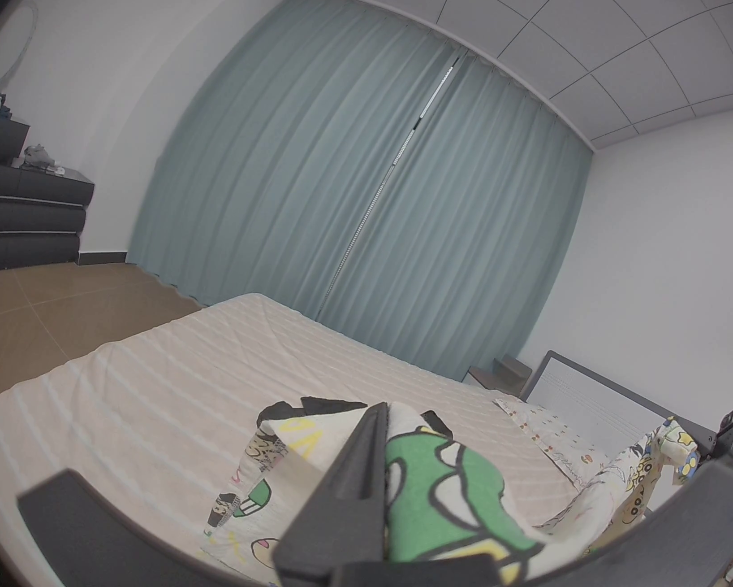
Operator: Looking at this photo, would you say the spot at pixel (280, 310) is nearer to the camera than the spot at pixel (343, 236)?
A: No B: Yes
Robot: B
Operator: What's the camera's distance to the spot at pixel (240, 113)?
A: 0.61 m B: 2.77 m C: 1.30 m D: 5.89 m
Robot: C
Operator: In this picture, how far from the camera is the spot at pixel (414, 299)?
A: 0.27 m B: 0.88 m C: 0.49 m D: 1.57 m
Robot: D
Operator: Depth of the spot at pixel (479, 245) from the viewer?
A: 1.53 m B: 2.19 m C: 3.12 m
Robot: A
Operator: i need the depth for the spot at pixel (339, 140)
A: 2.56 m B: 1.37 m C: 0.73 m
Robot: B
